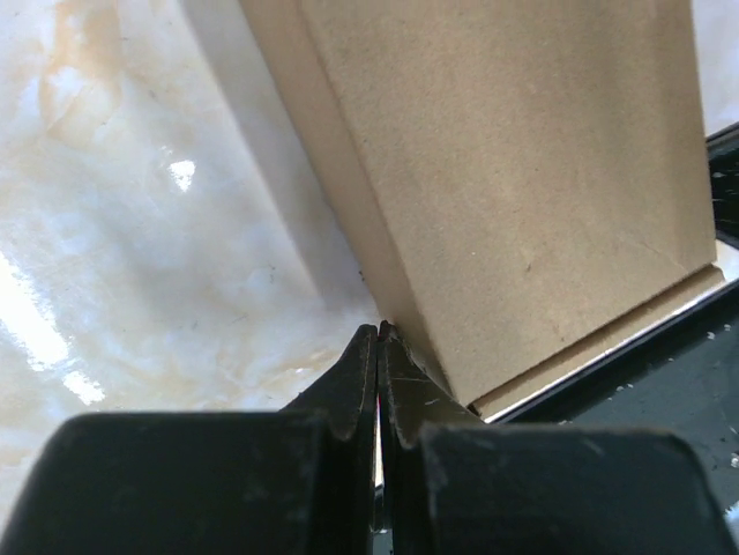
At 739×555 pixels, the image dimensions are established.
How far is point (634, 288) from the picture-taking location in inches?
4.89

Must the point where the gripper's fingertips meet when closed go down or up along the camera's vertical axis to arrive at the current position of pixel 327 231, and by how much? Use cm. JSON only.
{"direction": "up", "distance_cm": 3.4}

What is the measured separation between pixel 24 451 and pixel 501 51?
17.6cm

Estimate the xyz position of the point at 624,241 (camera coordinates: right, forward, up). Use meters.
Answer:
(0.066, 0.119, 0.010)

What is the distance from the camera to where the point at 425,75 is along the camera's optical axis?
9.3cm

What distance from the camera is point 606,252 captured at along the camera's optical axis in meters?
0.12

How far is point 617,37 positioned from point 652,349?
0.16 meters

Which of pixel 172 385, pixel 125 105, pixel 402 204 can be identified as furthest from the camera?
pixel 172 385

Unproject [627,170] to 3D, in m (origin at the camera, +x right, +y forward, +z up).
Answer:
(0.064, 0.114, 0.027)

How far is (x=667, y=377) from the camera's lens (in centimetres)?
21.6

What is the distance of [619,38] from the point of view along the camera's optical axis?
0.10m

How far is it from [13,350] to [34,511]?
130 mm

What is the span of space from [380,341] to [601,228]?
66 mm

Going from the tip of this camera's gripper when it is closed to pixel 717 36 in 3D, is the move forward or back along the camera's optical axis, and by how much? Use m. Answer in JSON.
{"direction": "forward", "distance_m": 0.025}

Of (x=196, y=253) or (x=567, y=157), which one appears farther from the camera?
(x=196, y=253)

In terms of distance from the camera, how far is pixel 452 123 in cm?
9.7

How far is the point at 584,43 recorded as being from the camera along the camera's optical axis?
0.10m

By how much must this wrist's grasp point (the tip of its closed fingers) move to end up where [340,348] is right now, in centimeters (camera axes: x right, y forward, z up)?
(-1.4, 1.2, -0.6)

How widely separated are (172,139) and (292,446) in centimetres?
12.0

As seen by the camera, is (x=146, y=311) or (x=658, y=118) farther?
(x=146, y=311)

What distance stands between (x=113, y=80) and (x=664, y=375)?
9.89 inches

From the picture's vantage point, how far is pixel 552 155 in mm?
106

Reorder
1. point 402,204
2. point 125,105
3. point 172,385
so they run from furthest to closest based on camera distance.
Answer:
point 172,385 > point 125,105 > point 402,204

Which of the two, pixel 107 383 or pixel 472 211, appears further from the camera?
pixel 107 383

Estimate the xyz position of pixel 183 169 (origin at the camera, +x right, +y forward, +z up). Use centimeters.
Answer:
(-5.6, 13.1, 3.2)

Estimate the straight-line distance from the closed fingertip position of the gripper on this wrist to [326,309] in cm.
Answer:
2.1

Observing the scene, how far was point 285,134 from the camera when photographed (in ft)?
0.45
